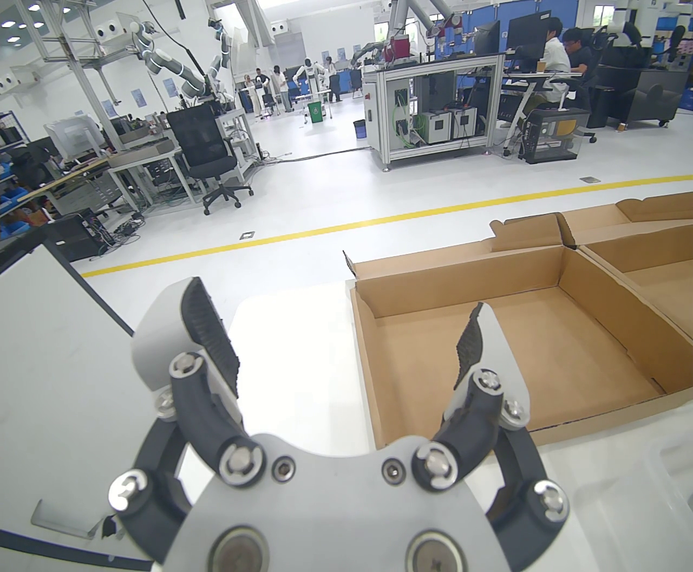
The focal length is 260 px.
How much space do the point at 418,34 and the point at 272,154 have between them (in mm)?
2606

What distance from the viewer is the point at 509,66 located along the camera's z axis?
2.44 metres

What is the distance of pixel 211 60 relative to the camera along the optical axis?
11.674 feet

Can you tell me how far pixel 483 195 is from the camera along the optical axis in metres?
2.12

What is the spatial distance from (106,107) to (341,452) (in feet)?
17.50

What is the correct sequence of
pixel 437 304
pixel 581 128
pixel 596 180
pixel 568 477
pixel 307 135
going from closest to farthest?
1. pixel 568 477
2. pixel 437 304
3. pixel 596 180
4. pixel 581 128
5. pixel 307 135

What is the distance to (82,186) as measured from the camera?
9.106 ft

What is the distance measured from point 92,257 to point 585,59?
19.128ft

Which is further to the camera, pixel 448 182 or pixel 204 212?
pixel 204 212

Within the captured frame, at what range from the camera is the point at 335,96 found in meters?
5.82

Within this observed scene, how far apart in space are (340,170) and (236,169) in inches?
51.11

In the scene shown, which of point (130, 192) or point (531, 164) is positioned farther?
point (130, 192)

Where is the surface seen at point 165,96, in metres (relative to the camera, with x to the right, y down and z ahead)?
(-2.496, -2.790, 3.534)

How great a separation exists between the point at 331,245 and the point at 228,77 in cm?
378.2

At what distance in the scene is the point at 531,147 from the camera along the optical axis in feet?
8.03

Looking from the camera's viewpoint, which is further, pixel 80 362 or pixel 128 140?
pixel 128 140

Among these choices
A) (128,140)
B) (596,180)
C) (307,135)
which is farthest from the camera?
(307,135)

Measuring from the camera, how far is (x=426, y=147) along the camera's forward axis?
2.82 metres

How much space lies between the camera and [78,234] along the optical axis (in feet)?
8.05

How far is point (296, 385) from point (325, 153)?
4.19m

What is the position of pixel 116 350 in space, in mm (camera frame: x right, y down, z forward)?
(-433, 118, 485)

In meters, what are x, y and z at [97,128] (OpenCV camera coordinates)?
(-3.090, -2.061, 3.055)

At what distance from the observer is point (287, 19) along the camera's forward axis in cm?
479.5
